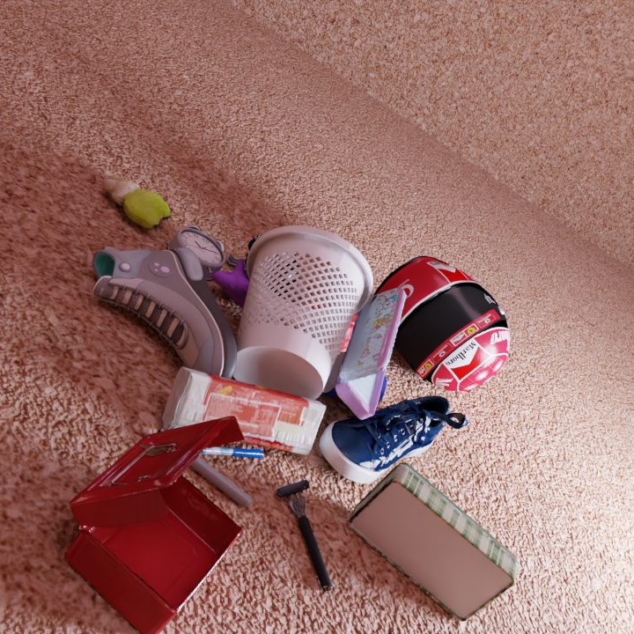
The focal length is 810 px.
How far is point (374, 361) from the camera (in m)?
1.16
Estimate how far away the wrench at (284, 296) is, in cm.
134.7
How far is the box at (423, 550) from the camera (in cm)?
105.1
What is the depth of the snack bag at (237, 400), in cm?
104.9
